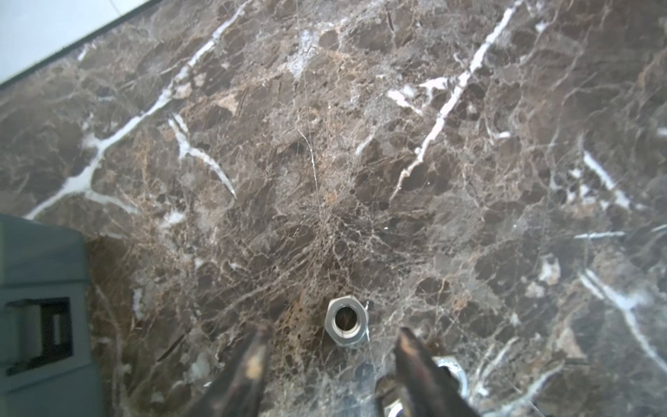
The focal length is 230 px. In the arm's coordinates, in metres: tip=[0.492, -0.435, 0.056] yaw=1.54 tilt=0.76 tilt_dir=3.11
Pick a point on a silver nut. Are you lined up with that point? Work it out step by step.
Silver nut: pixel (348, 335)
Where the gripper would land if lowered vertically: (330, 324)
Error right in the image ≈ 0.009 m
Error up in the image ≈ -0.006 m
Image right, in the arm's axes = (cos(yaw), sin(yaw)) = (cos(1.54), sin(1.54)) = (0.031, 1.000)
Image up, in the arm's axes = (-sin(yaw), cos(yaw)) = (-1.000, 0.031)
Move = error right * image right + error up * image up = 0.009 * (0.031, 1.000) + (-0.006) * (-1.000, 0.031) = (0.006, 0.009) m
Goal = tip + move = (0.492, -0.435) + (0.006, 0.009) = (0.498, -0.426) m
Distance to move = sqrt(0.006^2 + 0.009^2) = 0.011 m
Lined up (within 0.02 m)? 0.011 < 0.02, so yes
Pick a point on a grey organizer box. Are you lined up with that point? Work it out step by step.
Grey organizer box: pixel (56, 283)
Where the gripper would land if lowered vertically: (330, 324)
Error right in the image ≈ -0.134 m
Error up in the image ≈ 0.020 m
Image right, in the arm's axes = (cos(yaw), sin(yaw)) = (cos(1.54), sin(1.54)) = (0.031, 1.000)
Image up, in the arm's axes = (-sin(yaw), cos(yaw)) = (-1.000, 0.031)
Move = error right * image right + error up * image up = -0.134 * (0.031, 1.000) + 0.020 * (-1.000, 0.031) = (-0.024, -0.133) m
Goal = tip + move = (0.492, -0.435) + (-0.024, -0.133) = (0.468, -0.568) m
Distance to move = sqrt((-0.024)^2 + (-0.133)^2) = 0.135 m
Lined up (within 0.02 m)? 0.135 >= 0.02, so no
